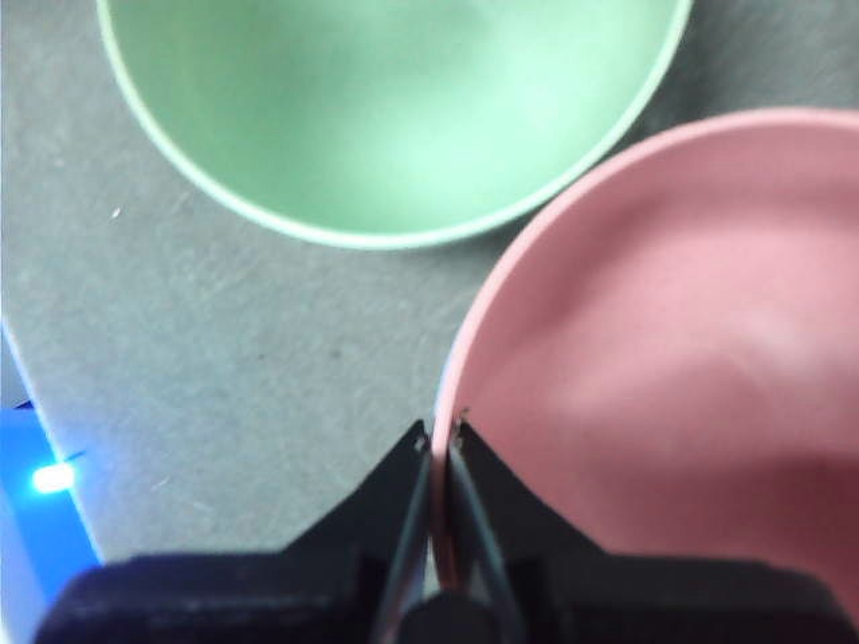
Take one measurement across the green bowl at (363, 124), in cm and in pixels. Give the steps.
Physical size ≈ 12.8 cm
Opposite edges: (142, 124), (630, 124)
Size in pixels = 630 - 142 = 488 px
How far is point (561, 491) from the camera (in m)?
0.164
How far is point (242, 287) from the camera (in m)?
0.220
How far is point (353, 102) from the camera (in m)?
0.215
